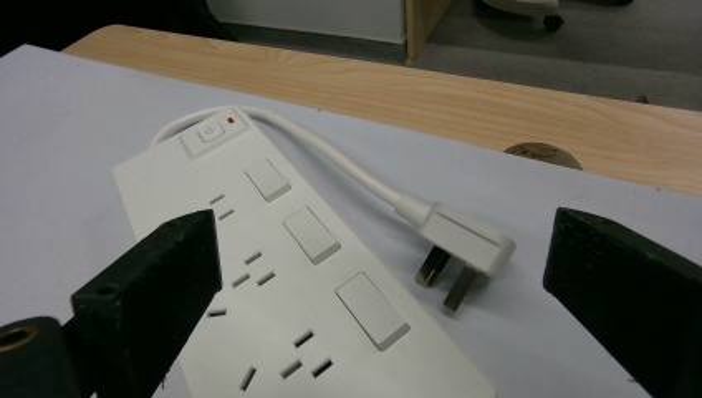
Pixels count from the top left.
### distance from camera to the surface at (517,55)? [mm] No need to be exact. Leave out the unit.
1335

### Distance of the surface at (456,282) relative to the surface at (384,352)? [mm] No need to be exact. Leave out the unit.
45

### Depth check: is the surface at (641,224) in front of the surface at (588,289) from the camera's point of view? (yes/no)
No.

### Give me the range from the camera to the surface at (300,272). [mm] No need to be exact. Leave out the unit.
149

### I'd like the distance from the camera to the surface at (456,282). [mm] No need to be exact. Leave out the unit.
150

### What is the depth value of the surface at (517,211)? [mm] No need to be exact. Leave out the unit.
182

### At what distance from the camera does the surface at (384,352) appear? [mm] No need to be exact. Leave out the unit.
125

